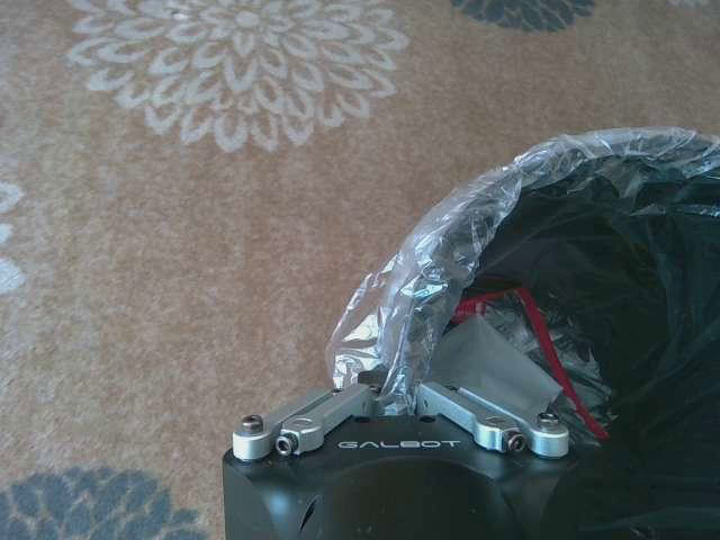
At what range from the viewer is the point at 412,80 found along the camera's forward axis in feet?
2.04

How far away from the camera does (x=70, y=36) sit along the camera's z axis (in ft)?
1.82

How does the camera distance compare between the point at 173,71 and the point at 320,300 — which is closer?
the point at 320,300

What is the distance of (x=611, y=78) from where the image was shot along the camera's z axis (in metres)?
0.69

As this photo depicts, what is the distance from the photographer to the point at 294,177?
0.54 m

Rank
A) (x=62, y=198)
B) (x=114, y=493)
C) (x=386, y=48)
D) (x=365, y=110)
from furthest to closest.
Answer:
(x=386, y=48)
(x=365, y=110)
(x=62, y=198)
(x=114, y=493)

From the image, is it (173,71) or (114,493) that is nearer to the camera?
(114,493)

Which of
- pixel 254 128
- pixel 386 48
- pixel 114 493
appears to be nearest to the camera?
pixel 114 493

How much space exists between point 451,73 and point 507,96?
3.48 inches

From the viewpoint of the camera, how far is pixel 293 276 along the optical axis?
0.49m

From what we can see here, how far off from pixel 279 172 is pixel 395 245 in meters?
0.17

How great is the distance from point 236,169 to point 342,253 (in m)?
0.16

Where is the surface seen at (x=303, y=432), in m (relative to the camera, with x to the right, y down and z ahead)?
(-0.018, 0.049, 0.139)

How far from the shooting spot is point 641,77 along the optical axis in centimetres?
70.5

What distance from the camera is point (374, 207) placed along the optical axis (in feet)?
1.77

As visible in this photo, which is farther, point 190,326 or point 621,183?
point 190,326

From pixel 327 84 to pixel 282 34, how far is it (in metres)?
0.10

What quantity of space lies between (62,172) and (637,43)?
0.87 m

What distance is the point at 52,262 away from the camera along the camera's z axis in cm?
45.5

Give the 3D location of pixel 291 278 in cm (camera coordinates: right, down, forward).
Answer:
(-7.7, 0.2, 49.2)

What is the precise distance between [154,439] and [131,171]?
296mm

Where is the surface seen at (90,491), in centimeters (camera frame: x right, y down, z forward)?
(-24.1, 19.1, 39.1)

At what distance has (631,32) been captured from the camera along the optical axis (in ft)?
2.43
